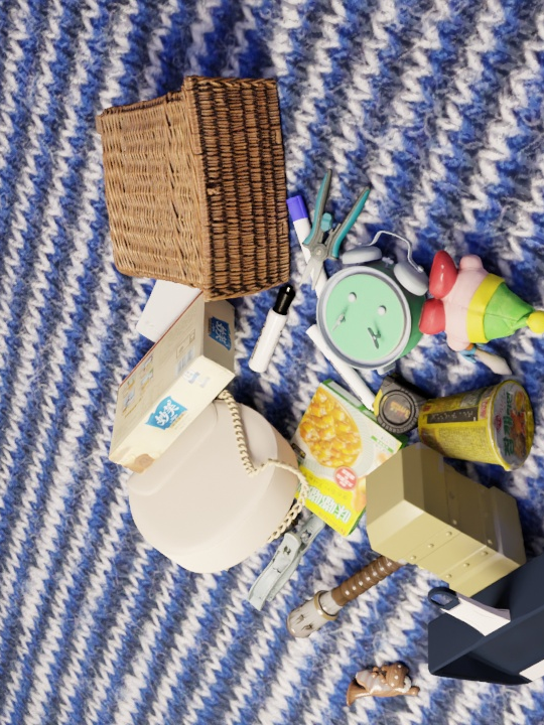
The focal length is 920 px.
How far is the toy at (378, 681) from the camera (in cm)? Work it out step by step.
Edge pixels: (345, 699), (419, 688)
True size ~ 10.0 cm
Size in pixels = sqrt((419 - 345)**2 + (699 - 688)**2) = 75 px
Depth = focal length * true size / size in pixels = 920 * 10.0 / 75 = 122.7 cm
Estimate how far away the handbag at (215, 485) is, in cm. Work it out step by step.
Edge pixels: (156, 549), (281, 434)
True size ~ 21.7 cm
Size in pixels = sqrt((281 - 156)**2 + (549 - 434)**2) = 170 px
Depth = focal length * true size / size in pixels = 920 * 21.7 / 170 = 117.4 cm
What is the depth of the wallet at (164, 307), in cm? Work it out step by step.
Edge pixels: (186, 285), (141, 335)
True size ~ 9.1 cm
Size in pixels = sqrt((186 - 141)**2 + (335 - 285)**2) = 67 px
Depth = focal length * true size / size in pixels = 920 * 9.1 / 67 = 125.0 cm
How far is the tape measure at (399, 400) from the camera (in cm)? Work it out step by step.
Edge pixels: (410, 383), (387, 430)
True size ~ 6.3 cm
Size in pixels = sqrt((410 - 387)**2 + (430 - 383)**2) = 52 px
Depth = focal length * true size / size in pixels = 920 * 6.3 / 52 = 111.5 cm
